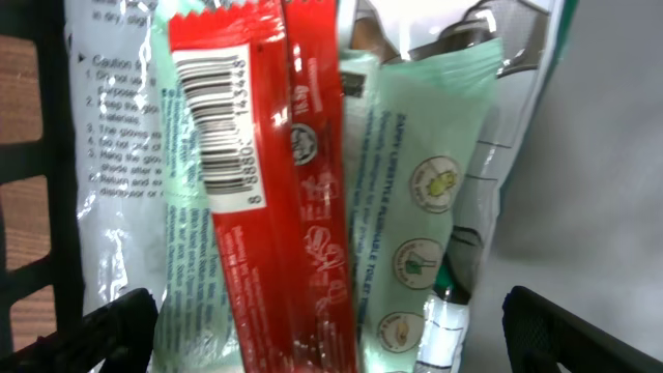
In the wrist camera, up or down from the end effector centerline, how far is the pale green sachet located at x=420, y=128? Round it. Write numbers in words.
Up by two inches
In order to align with the pale green sachet located at x=420, y=128, should the arm translate left or right?
Right
The pale green sachet located at x=420, y=128 — depth? Round it. Write numbers in words.
Three inches
